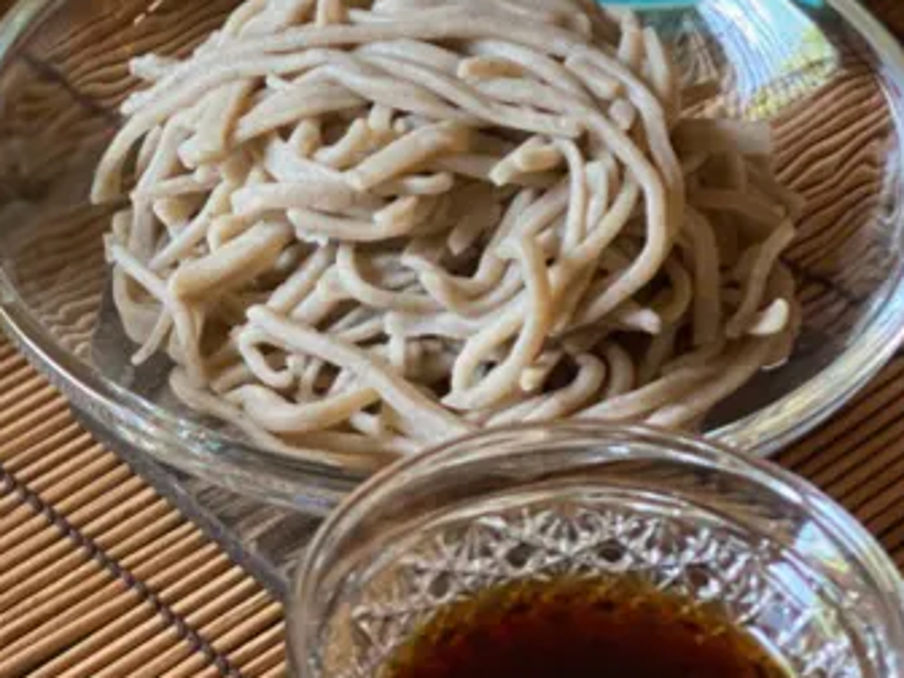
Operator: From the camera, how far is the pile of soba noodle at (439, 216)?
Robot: Around 62.5 centimeters
